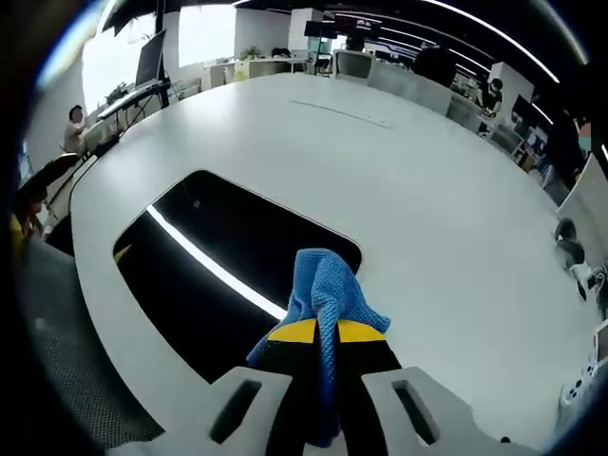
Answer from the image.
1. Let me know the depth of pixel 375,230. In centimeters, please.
18.9 centimeters
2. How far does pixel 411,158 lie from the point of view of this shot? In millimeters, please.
307 millimeters
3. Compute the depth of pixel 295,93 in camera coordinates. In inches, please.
20.5 inches
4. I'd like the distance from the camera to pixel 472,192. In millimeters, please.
274 millimeters
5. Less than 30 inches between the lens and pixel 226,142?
yep
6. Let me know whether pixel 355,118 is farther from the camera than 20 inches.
nope
